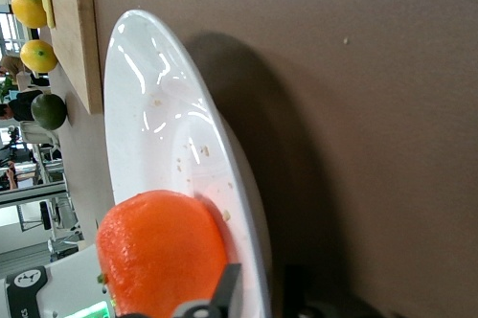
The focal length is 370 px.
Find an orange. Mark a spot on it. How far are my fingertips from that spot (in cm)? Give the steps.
Where the fingertips would meet: pixel (263, 287), depth ≈ 16.4 cm
Orange: pixel (161, 251), depth ≈ 17.1 cm
Forward = object depth − fingertip depth = 17.1 − 16.4 = 0.7 cm
Right of the fingertips ≈ -4.8 cm
Down from the fingertips ≈ -1.4 cm
Distance = √(forward² + right² + down²) = √(0.7² + (-4.8)² + (-1.4)²) = 5.0 cm
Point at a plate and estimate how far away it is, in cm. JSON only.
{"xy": [169, 137], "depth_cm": 22.8}
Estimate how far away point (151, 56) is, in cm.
18.7
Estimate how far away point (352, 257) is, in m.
0.127
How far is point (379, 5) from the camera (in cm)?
10.0
